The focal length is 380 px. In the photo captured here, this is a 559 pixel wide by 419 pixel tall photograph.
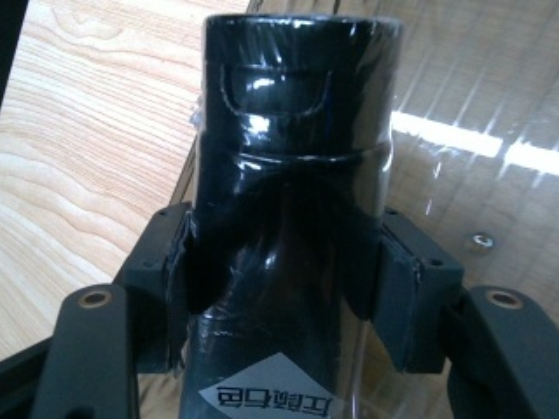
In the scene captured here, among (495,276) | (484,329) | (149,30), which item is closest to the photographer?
(484,329)

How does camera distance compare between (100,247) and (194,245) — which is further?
(100,247)

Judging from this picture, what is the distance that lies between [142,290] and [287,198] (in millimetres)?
32

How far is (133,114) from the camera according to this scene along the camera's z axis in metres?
0.214

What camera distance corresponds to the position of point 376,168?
0.077 metres

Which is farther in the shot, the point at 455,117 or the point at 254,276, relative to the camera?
the point at 455,117

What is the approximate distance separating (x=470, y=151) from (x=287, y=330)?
0.107 meters

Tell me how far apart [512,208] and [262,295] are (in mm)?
107

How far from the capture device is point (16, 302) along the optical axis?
10.22 inches

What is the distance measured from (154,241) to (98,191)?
17.1 centimetres

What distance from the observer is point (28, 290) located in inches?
10.00

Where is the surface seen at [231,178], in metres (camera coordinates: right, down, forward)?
(-0.009, -0.006, 0.072)

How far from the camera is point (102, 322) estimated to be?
6.0 cm

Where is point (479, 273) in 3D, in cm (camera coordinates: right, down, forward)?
(7.2, 2.3, 14.4)

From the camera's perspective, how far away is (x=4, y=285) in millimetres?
267

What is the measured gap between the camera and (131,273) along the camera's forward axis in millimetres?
69

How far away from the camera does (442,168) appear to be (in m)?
0.149

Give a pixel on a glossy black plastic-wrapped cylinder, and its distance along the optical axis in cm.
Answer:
(299, 175), 7.0 cm
